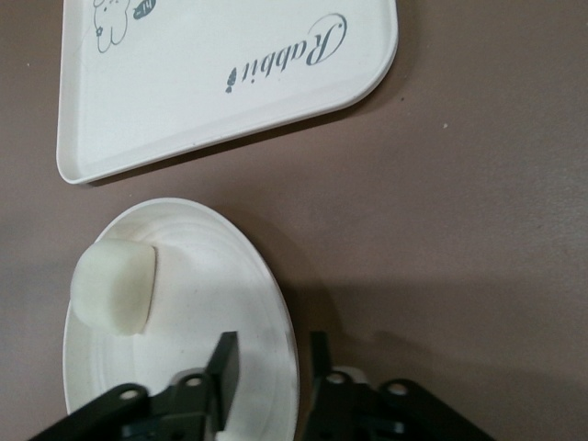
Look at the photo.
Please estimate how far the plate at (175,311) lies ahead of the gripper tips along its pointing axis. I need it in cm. Around 6.0 centimetres
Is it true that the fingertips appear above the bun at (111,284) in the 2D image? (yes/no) No
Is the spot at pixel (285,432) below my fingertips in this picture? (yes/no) Yes
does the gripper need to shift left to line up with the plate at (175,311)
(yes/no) Yes
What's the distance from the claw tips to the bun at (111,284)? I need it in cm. Around 11.5 centimetres
